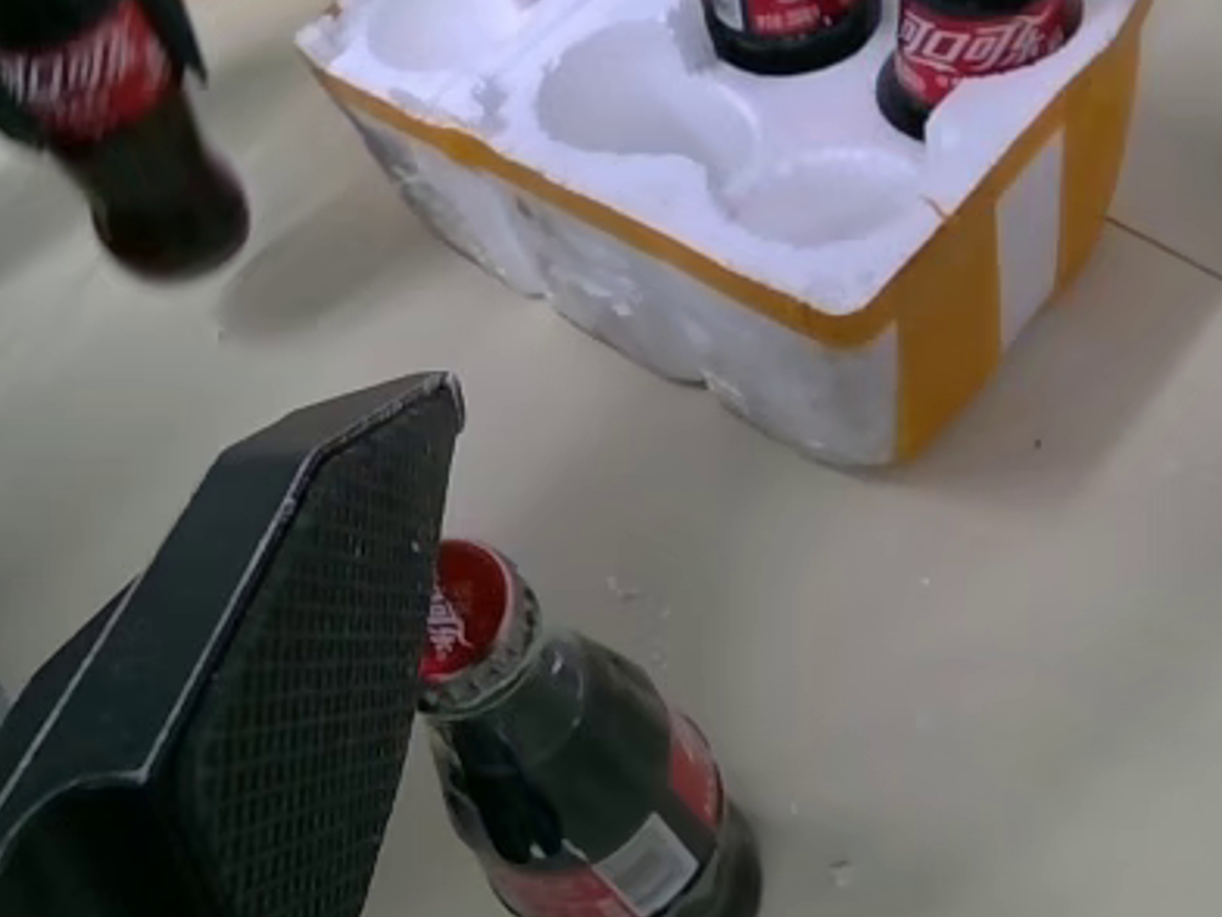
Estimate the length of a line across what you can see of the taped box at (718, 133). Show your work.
Actual size ≈ 28.6 cm
Endpoints: (313, 25), (1099, 236)
Size in the image = sqrt((1099 - 313)^2 + (236 - 25)^2) = 814 px
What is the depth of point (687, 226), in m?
0.352
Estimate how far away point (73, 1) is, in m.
0.379
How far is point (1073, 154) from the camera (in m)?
0.384
